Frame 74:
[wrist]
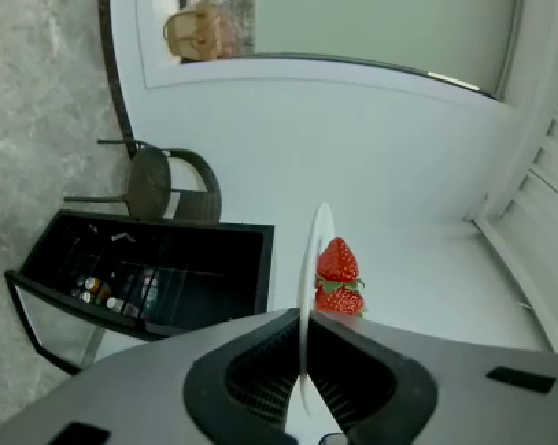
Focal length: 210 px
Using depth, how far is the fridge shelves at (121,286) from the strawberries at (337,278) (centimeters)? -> That's roughly 106cm.
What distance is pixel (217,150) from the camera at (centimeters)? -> Roughly 117cm.
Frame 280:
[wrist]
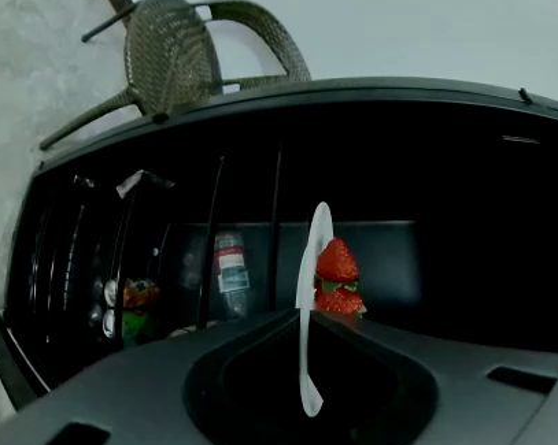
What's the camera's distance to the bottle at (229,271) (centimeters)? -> It's about 41cm away.
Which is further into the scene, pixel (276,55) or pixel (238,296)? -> pixel (276,55)
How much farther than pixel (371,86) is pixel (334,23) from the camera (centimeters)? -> Roughly 34cm.
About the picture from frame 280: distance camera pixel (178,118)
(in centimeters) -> It's 19cm away.
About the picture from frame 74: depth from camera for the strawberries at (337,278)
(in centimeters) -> 15cm from the camera.
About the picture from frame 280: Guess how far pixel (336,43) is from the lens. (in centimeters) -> Pixel (336,43) sits about 55cm away.
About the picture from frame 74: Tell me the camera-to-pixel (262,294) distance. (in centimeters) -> About 55cm.
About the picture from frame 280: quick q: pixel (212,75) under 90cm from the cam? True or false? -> True.
